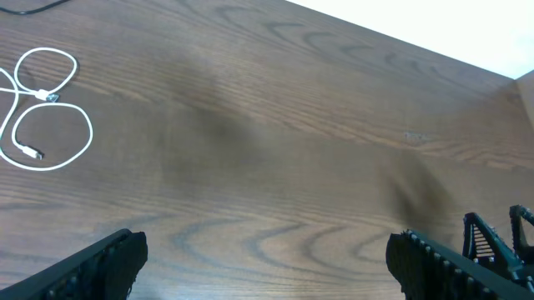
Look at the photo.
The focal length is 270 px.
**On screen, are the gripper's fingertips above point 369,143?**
no

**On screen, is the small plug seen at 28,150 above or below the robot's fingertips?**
above

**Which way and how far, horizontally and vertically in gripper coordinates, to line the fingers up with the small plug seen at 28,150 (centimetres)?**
32.9 centimetres left; 8.9 centimetres down

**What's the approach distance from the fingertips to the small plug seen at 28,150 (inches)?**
10.2 inches

